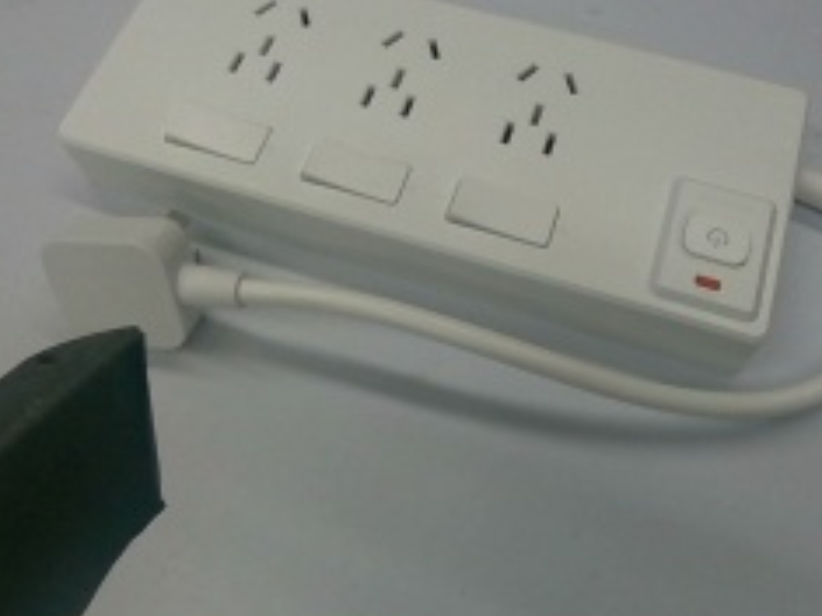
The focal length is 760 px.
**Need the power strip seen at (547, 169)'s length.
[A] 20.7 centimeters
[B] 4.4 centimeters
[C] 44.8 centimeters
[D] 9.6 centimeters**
A

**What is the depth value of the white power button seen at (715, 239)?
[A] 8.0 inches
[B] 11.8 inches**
A

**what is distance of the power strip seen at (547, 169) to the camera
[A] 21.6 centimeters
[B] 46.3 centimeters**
A

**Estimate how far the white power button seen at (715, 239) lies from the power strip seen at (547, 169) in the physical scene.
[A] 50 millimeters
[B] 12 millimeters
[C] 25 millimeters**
A

